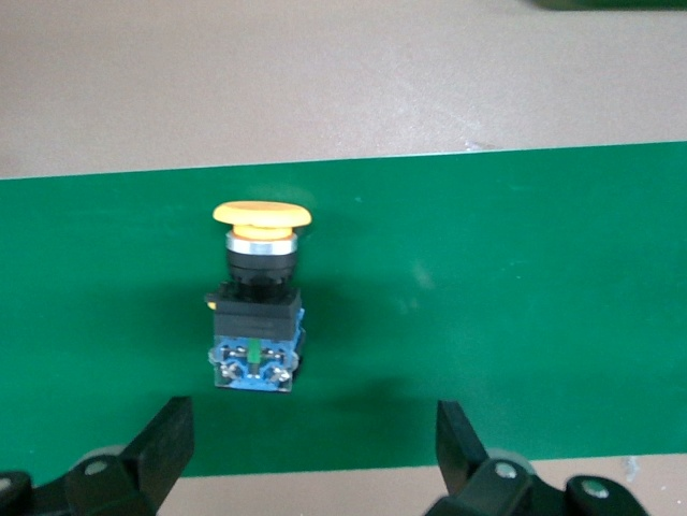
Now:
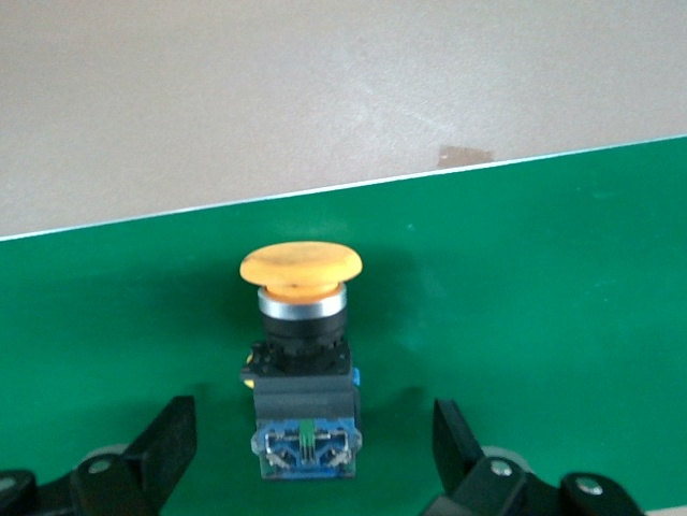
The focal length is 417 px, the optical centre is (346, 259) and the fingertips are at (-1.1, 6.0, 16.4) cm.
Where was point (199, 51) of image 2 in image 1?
[270, 41]
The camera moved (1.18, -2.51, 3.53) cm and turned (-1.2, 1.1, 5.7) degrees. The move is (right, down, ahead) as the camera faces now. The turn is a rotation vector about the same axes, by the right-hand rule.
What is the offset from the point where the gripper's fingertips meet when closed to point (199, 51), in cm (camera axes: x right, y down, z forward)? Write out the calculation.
In image 1: (270, 41)
Lens distortion: small
Corrected for the turn = (270, 41) rotated by (1.2, -1.1, -5.7) degrees = (239, 38)
Shift in x = 239 − 199 = 40 px
Pixels from centre = 239 − 346 = -107 px
Depth = (focal length × move right − pixels from centre × move ahead) / shift = (417 × 1.18 − (-107) × 3.53) / 40 = (492.06 − (-377.71)) / 40 = 869.77 / 40 = 21.7 cm
Right of the camera ≈ -7.8 cm
Down from the camera ≈ -10.9 cm
From the fingertips = (right, down, depth) − fingertips = (-7.8, -10.9, 21.7) − (-1.1, 6.0, 16.4) = (-6.7, -16.9, 5.3) cm
Would the fingertips close on that exact spot? no
